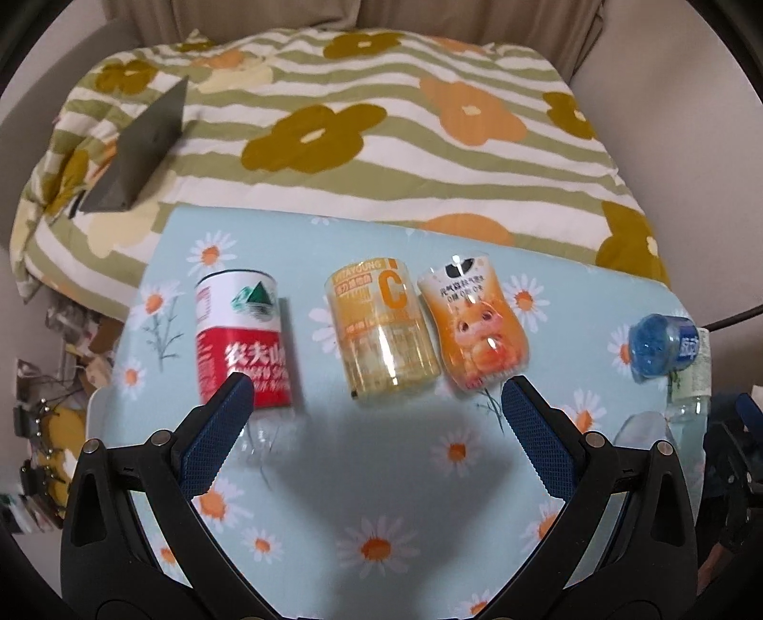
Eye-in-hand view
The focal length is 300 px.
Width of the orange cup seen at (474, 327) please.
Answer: 5.2 centimetres
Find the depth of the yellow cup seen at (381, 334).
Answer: 16.6 centimetres
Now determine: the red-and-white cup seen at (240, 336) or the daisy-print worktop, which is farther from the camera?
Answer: The daisy-print worktop
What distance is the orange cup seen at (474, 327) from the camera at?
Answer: 17.4 centimetres
